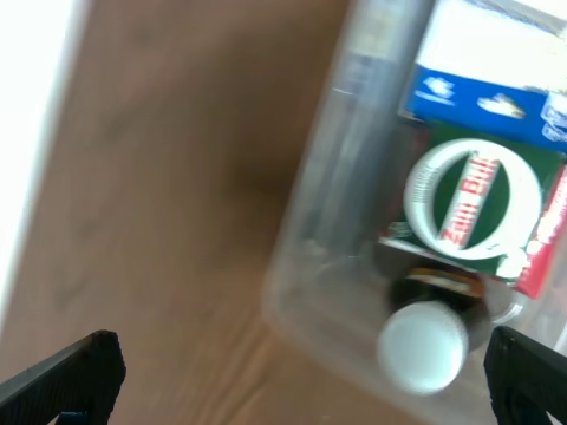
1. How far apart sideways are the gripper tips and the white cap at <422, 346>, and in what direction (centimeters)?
5.1 cm to the right.
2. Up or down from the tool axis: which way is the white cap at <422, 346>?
Down.
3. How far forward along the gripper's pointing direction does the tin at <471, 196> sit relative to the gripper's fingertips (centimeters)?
10.6 cm.
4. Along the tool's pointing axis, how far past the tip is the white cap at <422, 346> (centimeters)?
4.3 cm.
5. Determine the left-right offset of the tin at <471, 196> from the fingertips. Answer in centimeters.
9.0 cm to the right.
